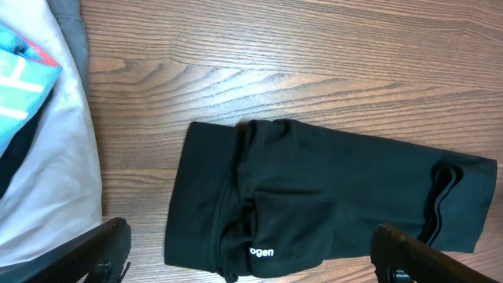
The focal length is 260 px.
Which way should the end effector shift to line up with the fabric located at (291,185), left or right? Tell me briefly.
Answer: Right.
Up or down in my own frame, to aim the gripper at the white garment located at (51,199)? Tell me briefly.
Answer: You'd move down.
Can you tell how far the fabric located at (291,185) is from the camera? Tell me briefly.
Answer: Roughly 33.6 centimetres.
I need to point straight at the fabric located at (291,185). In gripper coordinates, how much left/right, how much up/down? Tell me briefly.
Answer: You'd move 5.1 centimetres right and 12.7 centimetres down.
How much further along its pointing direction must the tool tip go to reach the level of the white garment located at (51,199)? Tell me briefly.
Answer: It's 10.8 centimetres.
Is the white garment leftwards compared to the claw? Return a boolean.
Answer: True
